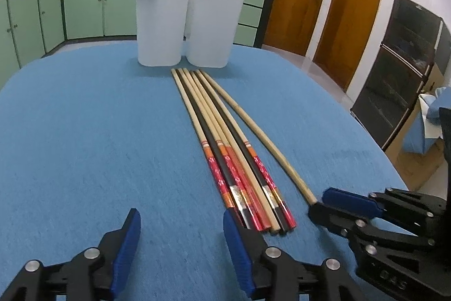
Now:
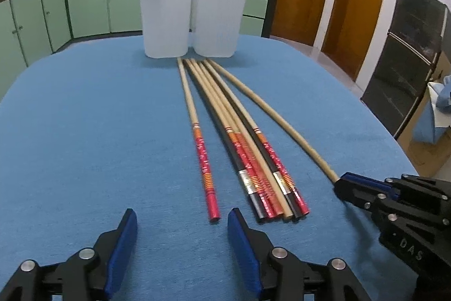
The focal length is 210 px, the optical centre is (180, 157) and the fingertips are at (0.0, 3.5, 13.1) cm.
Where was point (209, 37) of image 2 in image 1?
[203, 47]
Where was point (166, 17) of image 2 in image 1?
[161, 26]
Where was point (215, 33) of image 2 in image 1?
[209, 43]
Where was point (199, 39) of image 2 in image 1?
[192, 48]
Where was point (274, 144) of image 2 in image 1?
[263, 158]
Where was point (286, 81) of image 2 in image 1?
[276, 94]
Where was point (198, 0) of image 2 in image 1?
[194, 9]
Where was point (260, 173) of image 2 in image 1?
[249, 187]
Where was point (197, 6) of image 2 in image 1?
[192, 15]
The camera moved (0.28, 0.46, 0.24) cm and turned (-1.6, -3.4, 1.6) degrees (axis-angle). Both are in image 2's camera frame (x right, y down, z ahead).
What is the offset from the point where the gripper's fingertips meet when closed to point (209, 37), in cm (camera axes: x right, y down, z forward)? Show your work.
Match in image 1: (203, 47)
Lens distortion: too large to triangulate
Depth ≈ 26.1 cm
Right of the camera ≈ 4.1 cm
Down from the camera ≈ -16.9 cm
Offset = (right, down, depth) − fingertips = (4.1, -16.9, 26.1) − (0.0, 3.5, 13.1) = (4.1, -20.4, 13.0) cm
If I closed now, would that point be between the fingertips? no
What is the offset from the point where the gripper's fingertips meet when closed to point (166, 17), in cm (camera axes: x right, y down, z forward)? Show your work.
Match in image 1: (161, 26)
Lens distortion: too large to triangulate
Depth ≈ 22.7 cm
Right of the camera ≈ -1.9 cm
Down from the camera ≈ -18.0 cm
Offset = (right, down, depth) − fingertips = (-1.9, -18.0, 22.7) − (0.0, 3.5, 13.1) = (-1.9, -21.5, 9.6) cm
If I closed now, would that point be between the fingertips? no
